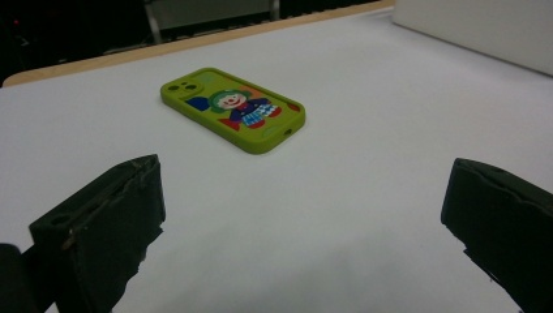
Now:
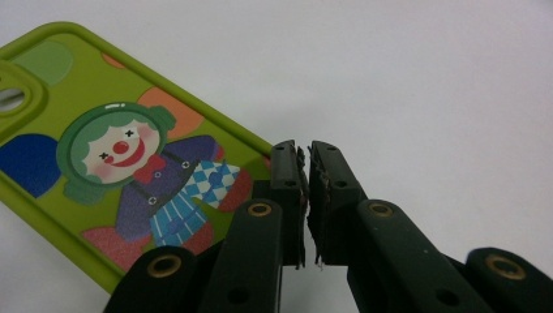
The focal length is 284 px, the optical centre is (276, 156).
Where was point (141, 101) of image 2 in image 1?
[239, 89]
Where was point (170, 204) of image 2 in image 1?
[249, 114]
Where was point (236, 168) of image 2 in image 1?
[276, 106]
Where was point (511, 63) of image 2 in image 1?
[426, 82]
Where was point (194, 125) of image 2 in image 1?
[260, 95]
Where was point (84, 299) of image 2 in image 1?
[215, 142]
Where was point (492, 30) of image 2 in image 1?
[418, 71]
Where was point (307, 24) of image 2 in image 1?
[314, 70]
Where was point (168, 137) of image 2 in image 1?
[249, 98]
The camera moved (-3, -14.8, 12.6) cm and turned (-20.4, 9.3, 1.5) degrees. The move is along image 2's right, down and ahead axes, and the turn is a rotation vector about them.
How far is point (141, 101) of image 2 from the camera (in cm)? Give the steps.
Same point in image 1: (239, 89)
Lens distortion: small
Without the rotation = (239, 89) rotated by (20.4, -9.3, -1.5) degrees = (176, -37)
Parallax in y = -37 - 101 = -138 px
Pixels from centre = -37 - 156 = -193 px
Depth = (focal length * move down - pixels from centre * move ahead) / parallax = (284 * (-14.8) - (-193) * 12.6) / (-138) = (-4203.2 - (-2431.8)) / (-138) = -1771.4 / (-138) = 12.8 cm
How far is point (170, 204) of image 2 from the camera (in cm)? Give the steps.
Same point in image 1: (249, 114)
Lens distortion: small
Without the rotation = (249, 114) rotated by (20.4, -9.3, -1.5) degrees = (191, -2)
Parallax in y = -2 - 204 = -206 px
Pixels from centre = -2 - 156 = -158 px
Depth = (focal length * move down - pixels from centre * move ahead) / parallax = (284 * (-14.8) - (-158) * 12.6) / (-206) = (-4203.2 - (-1990.8)) / (-206) = -2212.4 / (-206) = 10.7 cm
